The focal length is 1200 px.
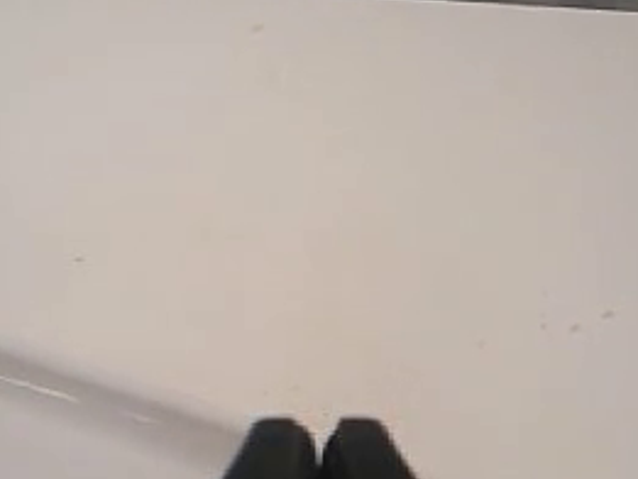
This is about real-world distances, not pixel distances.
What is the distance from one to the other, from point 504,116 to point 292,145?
96 millimetres

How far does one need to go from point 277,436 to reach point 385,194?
38.3 centimetres

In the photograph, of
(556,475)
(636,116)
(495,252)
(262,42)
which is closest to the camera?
(556,475)

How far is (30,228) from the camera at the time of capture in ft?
1.545

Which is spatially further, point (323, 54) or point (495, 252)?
point (323, 54)

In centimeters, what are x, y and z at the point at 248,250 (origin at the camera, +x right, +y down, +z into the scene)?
(-2.7, 0.4, 46.4)

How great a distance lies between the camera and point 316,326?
43.4cm

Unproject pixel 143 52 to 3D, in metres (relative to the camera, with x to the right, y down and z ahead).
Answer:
(-0.083, -0.088, 0.564)

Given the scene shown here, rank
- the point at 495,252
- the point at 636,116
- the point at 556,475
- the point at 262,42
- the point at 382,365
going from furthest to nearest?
the point at 262,42 → the point at 636,116 → the point at 495,252 → the point at 382,365 → the point at 556,475

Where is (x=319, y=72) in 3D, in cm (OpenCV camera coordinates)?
(0.0, -7.7, 55.5)

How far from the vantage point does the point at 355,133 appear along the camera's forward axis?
521 mm

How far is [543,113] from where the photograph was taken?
535 mm

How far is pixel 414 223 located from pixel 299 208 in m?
0.046

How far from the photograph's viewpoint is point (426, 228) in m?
0.477

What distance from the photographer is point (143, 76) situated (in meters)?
0.550

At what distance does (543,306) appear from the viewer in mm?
446

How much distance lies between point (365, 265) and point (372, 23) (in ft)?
0.568

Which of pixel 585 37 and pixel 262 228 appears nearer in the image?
pixel 262 228

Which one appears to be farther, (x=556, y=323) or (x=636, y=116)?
(x=636, y=116)

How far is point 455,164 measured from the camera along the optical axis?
507mm

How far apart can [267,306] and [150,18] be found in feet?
0.680

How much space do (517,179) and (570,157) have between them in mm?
29

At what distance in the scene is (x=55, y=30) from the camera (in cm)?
57.7
